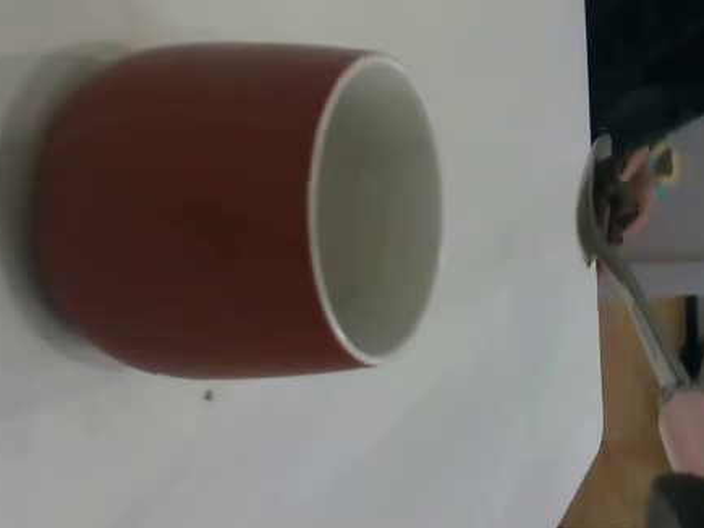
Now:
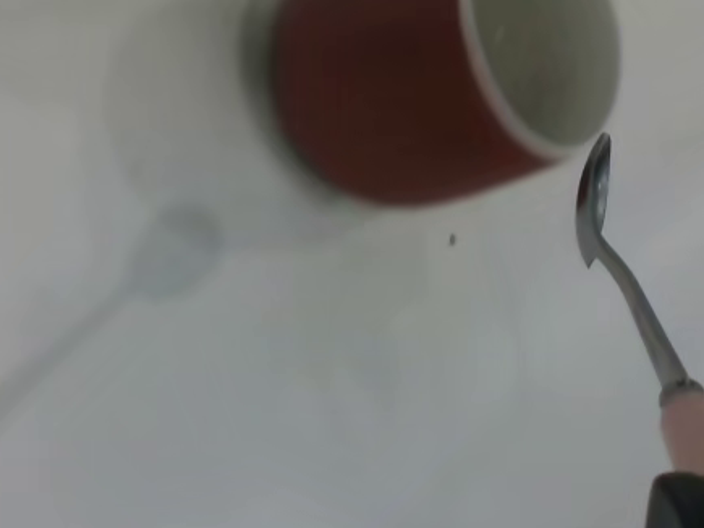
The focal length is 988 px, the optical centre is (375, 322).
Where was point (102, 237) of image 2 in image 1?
out of view
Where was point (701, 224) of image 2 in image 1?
[436, 364]
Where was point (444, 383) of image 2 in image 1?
out of view
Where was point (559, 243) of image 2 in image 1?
[308, 389]
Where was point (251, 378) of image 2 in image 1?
out of view
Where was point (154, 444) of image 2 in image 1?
out of view
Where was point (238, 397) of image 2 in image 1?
out of view
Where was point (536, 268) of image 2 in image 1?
[282, 417]
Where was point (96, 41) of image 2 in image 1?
out of view
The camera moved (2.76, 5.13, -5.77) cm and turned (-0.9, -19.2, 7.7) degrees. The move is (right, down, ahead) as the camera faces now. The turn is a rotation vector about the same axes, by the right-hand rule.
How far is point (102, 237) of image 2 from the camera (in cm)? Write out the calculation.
In image 1: out of view, so can't triangulate
Depth ≈ 29.7 cm
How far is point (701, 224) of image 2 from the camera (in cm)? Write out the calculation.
In image 1: (436, 364)
Lens distortion: small
Corrected for the turn = (436, 364) rotated by (0.9, 19.2, -7.7) degrees = (792, 318)
Disparity in y = 318 − 224 = 94 px
Pixels from centre = 318 − 322 = -4 px
Depth = (focal length × move down − pixels from centre × move ahead) ÷ disparity = (988 × 5.13 − (-4) × (-5.77)) ÷ 94 = (5068.44 − 23.08) ÷ 94 = 5045.36 ÷ 94 = 53.7 cm
